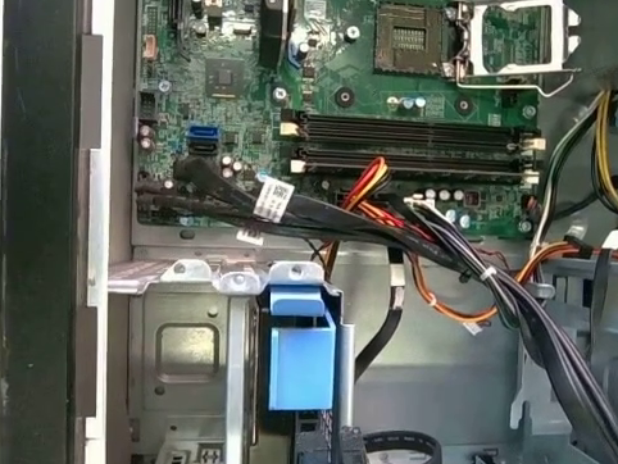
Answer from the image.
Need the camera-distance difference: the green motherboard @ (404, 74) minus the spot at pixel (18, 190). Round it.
Just about 0.18m.
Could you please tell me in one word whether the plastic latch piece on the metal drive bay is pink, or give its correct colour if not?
Blue
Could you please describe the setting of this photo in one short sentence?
It shows the inside of an open metal computer case.
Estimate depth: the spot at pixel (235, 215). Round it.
Maybe 0.24m.
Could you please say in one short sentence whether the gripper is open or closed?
I can't tell, because no gripper fingers are clearly visible in the photo.
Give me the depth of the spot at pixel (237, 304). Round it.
Looks like 0.16m.
